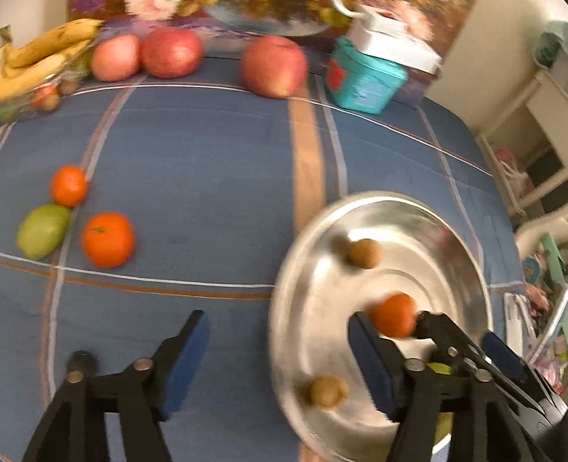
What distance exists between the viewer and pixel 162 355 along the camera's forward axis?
0.237 feet

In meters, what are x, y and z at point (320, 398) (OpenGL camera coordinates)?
(0.025, -0.107, -0.135)

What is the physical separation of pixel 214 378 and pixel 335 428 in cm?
9.5

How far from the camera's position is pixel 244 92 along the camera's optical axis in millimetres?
260

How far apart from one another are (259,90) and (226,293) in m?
0.218

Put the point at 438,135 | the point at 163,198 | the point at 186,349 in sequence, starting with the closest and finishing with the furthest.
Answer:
the point at 186,349
the point at 163,198
the point at 438,135

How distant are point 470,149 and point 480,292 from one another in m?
0.336

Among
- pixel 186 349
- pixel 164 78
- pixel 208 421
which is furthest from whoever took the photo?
pixel 164 78

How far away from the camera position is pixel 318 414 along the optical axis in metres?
0.140

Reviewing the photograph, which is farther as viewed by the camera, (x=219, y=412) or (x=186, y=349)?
(x=219, y=412)

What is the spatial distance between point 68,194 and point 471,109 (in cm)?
70.2

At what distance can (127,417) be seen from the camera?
0.044m

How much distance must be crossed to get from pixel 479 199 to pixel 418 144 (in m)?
0.138

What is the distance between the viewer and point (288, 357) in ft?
0.444

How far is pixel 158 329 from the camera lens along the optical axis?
0.146 metres

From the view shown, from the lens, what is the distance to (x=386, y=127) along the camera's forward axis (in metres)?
0.303

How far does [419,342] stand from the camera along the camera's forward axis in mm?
191

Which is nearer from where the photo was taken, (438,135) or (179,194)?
(179,194)

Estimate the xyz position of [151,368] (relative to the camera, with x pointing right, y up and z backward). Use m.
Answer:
(-0.043, -0.044, -0.065)

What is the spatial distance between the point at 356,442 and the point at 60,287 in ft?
0.831

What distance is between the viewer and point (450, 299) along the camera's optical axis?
215mm

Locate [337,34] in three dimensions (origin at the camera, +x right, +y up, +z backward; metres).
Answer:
(0.077, 0.275, -0.267)

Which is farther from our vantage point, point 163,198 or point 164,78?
point 164,78
